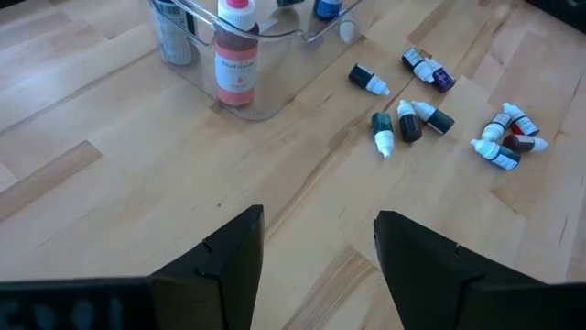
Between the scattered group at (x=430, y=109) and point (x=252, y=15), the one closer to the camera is point (x=252, y=15).
